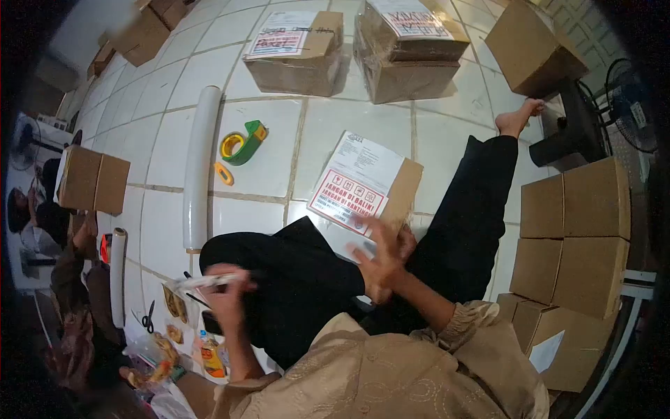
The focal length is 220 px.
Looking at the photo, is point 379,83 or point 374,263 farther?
point 379,83

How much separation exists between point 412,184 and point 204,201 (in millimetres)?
550

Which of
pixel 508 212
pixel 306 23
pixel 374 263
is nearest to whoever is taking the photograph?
pixel 374 263

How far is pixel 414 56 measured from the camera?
1.224 ft

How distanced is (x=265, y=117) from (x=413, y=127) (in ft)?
1.410

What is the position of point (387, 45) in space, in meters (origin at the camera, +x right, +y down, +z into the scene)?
(0.109, -0.343, 0.349)

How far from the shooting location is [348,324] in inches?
14.14

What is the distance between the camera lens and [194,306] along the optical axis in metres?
0.515

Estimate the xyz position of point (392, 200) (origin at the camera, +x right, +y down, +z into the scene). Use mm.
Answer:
(120, -16, 449)

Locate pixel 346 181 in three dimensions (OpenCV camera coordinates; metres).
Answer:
(0.022, -0.056, 0.454)

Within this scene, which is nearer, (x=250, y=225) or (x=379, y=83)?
(x=379, y=83)

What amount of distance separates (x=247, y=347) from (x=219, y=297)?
0.116 meters

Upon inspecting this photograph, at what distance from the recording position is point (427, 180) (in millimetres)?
539

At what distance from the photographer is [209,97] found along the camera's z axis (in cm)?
52.7

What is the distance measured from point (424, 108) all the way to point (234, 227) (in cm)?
66.7

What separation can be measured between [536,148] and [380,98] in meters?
0.597

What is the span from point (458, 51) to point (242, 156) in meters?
0.633

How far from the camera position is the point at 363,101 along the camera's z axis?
56.8 centimetres

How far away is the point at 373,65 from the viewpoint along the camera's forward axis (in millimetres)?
424

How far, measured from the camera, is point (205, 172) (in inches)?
21.12

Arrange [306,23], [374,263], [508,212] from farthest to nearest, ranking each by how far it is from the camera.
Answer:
[508,212]
[306,23]
[374,263]

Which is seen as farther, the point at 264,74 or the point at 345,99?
the point at 345,99

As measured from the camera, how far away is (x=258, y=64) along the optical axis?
442 mm
